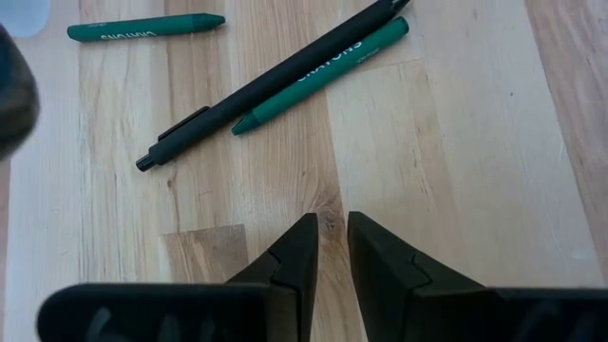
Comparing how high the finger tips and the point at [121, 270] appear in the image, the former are higher.
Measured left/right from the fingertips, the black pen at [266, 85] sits 3 cm left.
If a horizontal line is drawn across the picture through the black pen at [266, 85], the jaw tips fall below it.
